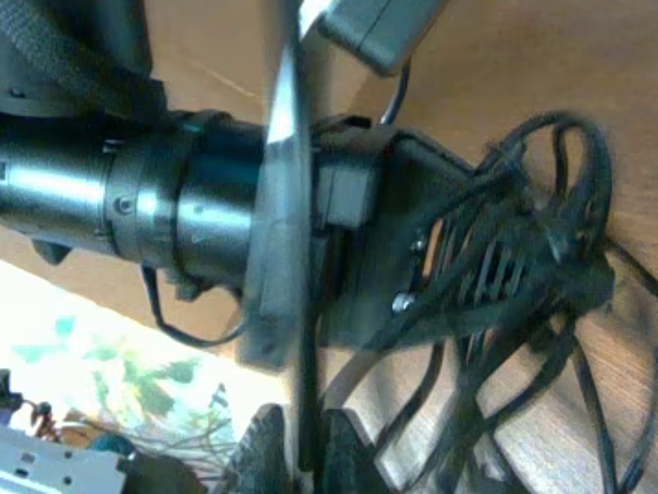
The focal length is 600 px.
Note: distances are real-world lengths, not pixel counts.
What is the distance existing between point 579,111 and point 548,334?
0.613 feet

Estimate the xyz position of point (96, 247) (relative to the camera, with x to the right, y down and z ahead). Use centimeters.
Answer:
(-7.9, 0.0, 20.2)

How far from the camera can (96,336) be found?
2608 mm

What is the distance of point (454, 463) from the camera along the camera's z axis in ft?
1.285

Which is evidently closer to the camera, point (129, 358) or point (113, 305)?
point (113, 305)

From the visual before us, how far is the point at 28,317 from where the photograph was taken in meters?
2.520

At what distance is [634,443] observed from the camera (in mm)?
298

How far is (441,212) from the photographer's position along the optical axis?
184 millimetres

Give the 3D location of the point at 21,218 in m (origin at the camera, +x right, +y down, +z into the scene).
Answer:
(-0.105, -0.010, 0.201)

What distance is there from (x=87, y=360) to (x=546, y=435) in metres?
2.584

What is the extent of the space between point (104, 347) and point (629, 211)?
2.585 meters

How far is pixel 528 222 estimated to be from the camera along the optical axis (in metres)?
0.192

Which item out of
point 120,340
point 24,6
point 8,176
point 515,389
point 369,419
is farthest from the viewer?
point 120,340

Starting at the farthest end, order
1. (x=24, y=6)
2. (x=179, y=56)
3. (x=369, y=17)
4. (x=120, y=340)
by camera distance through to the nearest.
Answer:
1. (x=120, y=340)
2. (x=179, y=56)
3. (x=369, y=17)
4. (x=24, y=6)

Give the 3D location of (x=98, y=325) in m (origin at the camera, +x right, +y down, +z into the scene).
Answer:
(-1.007, 0.340, 2.606)

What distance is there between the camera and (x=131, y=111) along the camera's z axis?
0.182m

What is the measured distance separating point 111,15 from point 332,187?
0.078 m

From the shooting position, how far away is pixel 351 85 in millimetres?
992

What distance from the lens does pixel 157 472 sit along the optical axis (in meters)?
0.438

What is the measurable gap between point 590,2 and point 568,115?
0.127 m

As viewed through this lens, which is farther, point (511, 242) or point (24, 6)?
point (511, 242)

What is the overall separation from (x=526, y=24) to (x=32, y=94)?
1.788ft

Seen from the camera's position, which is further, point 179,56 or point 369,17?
point 179,56
